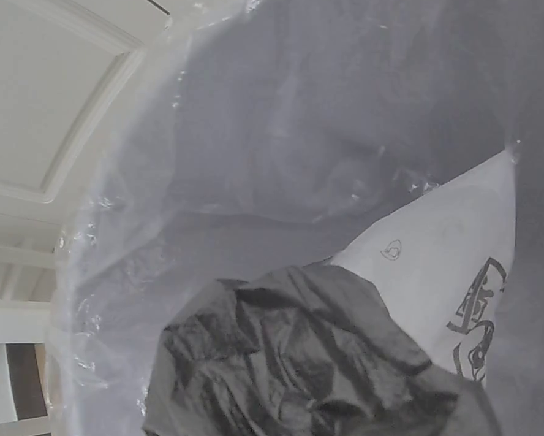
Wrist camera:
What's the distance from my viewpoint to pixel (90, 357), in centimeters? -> 10.8 cm
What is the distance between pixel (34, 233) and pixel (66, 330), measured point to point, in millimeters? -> 554 mm
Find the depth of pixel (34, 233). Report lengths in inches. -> 20.6 in
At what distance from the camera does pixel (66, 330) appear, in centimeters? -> 10.7 cm
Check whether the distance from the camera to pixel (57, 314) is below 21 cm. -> yep
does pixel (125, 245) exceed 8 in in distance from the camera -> nope
